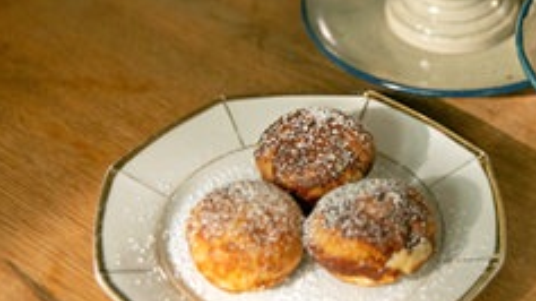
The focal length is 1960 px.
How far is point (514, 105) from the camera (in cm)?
85.6
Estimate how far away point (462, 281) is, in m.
0.748
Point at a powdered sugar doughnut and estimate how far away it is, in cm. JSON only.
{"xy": [372, 231], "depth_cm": 73.7}
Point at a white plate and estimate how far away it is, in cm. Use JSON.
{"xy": [308, 293], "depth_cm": 74.8}
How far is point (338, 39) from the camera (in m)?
0.889
